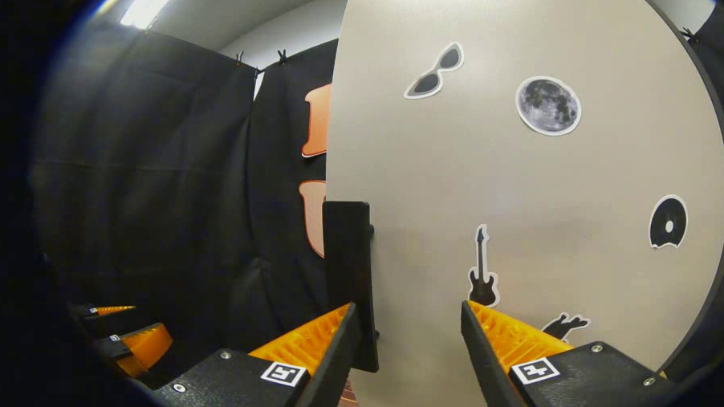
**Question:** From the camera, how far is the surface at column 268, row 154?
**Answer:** 0.784 metres

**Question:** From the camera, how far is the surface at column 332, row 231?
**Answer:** 0.170 metres

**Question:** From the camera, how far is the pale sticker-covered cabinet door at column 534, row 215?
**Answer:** 0.150 metres

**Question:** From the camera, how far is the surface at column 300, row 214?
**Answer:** 0.742 metres

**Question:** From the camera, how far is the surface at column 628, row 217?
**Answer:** 0.108 metres

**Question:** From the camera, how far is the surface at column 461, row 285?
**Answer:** 0.178 metres

